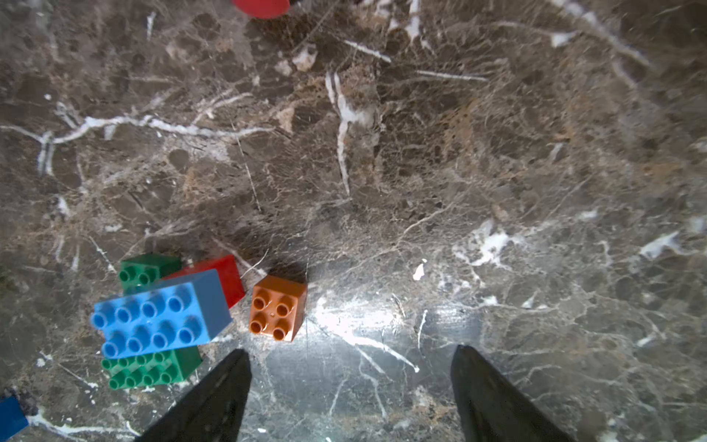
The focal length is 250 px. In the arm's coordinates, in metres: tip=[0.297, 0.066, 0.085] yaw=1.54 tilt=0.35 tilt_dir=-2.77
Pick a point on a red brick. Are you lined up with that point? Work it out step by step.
Red brick: pixel (229, 275)
Where the gripper would land: (370, 281)
Offset right in the image ≈ -0.100 m
Offset up in the image ≈ 0.001 m
Image right, in the arm's axes = (cos(yaw), sin(yaw)) = (cos(1.54), sin(1.54)) = (0.031, 1.000)
Image up, in the arm's axes = (-sin(yaw), cos(yaw)) = (-1.000, 0.031)
Move = offset right · image right + offset up · image up = -0.100 · (0.031, 1.000) + 0.001 · (-1.000, 0.031) = (-0.004, -0.100) m
Target = tip + move = (0.297, 0.066) + (-0.004, -0.100) = (0.293, -0.034) m
Length of the move = √((-0.004)² + (-0.100)²) = 0.100 m
Lined up (within 0.02 m)? 0.100 ≥ 0.02, so no
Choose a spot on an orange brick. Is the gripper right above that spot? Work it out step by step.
Orange brick: pixel (277, 308)
Where the gripper would land: (370, 281)
Offset right in the image ≈ -0.058 m
Offset up in the image ≈ -0.013 m
Image right, in the arm's axes = (cos(yaw), sin(yaw)) = (cos(1.54), sin(1.54)) = (0.031, 1.000)
Image up, in the arm's axes = (-sin(yaw), cos(yaw)) = (-1.000, 0.031)
Move = offset right · image right + offset up · image up = -0.058 · (0.031, 1.000) + (-0.013) · (-1.000, 0.031) = (0.011, -0.058) m
Target = tip + move = (0.297, 0.066) + (0.011, -0.058) = (0.308, 0.008) m
Length of the move = √(0.011² + (-0.058)²) = 0.059 m
Lined up (within 0.02 m)? 0.059 ≥ 0.02, so no
